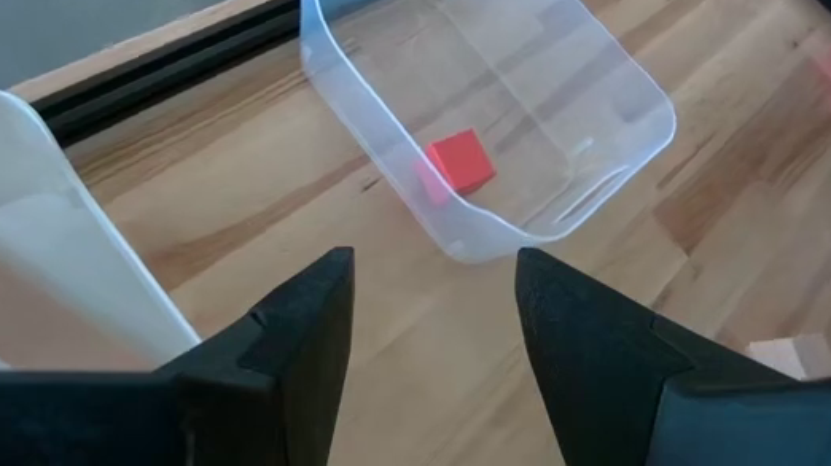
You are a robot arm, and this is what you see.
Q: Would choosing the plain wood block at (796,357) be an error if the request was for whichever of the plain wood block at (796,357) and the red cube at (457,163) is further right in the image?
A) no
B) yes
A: A
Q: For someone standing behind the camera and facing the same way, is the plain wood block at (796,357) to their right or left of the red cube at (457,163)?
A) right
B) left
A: A
